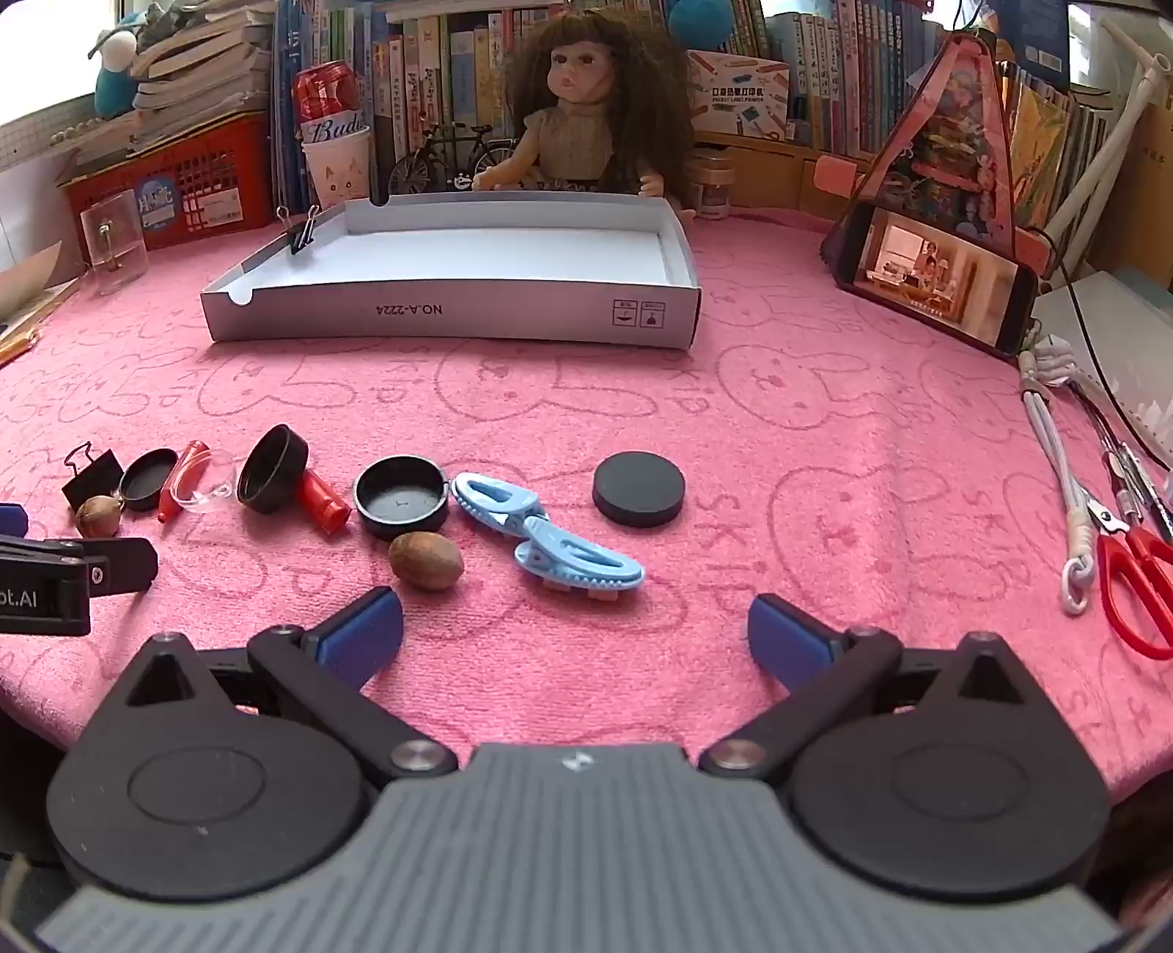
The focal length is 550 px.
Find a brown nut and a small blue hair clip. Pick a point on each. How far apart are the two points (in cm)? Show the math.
Brown nut: at (425, 561), depth ≈ 15.6 cm
Small blue hair clip: at (551, 554), depth ≈ 15.9 cm
Offset across the image ≈ 3.7 cm
Depth offset = 15.9 - 15.6 = 0.3 cm
Distance = √(offset across the image² + depth offset²) = √(3.7² + 0.3²) = 3.7 cm
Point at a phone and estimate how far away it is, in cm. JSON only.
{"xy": [894, 259], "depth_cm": 35.5}
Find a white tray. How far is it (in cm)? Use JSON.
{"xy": [438, 253], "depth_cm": 39.5}
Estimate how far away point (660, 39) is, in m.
0.392
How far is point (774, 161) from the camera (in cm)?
51.1
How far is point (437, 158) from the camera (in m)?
0.538
